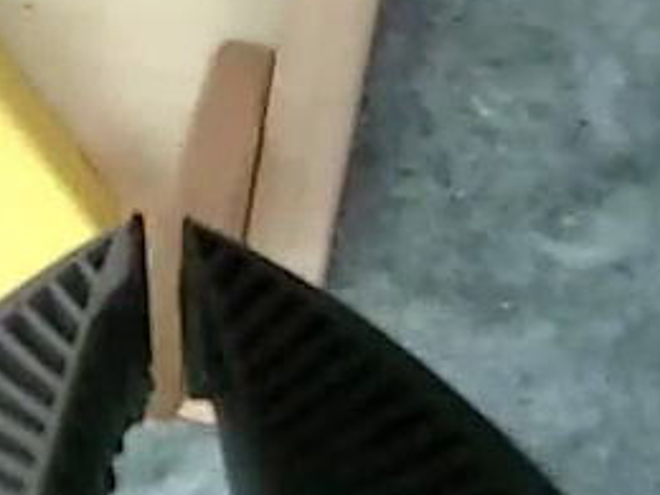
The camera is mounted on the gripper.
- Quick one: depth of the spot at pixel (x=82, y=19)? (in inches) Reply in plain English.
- In this image, the depth of the spot at pixel (x=82, y=19) is roughly 5.7 inches.
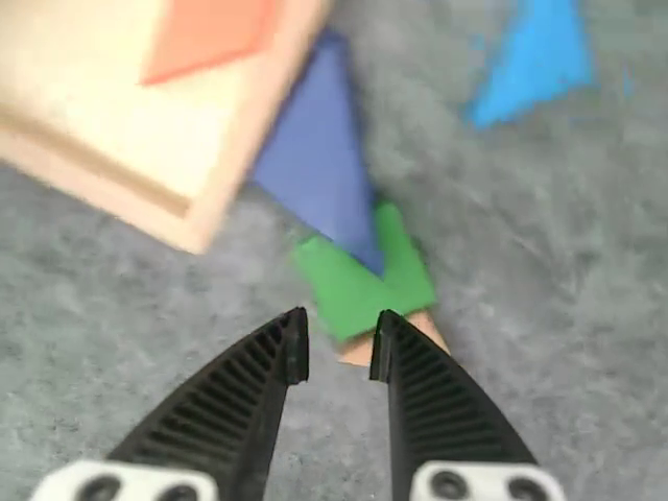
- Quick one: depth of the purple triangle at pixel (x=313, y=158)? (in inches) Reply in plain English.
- In this image, the depth of the purple triangle at pixel (x=313, y=158) is roughly 5.2 inches.
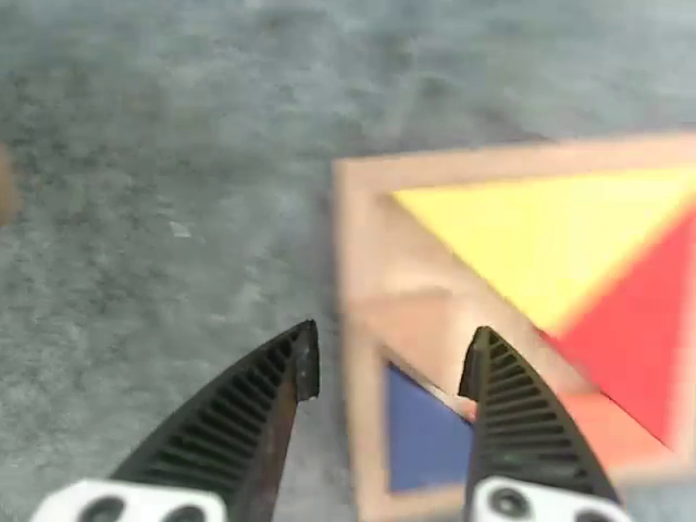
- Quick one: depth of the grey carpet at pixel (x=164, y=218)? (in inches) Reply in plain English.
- In this image, the depth of the grey carpet at pixel (x=164, y=218) is roughly 5.4 inches.
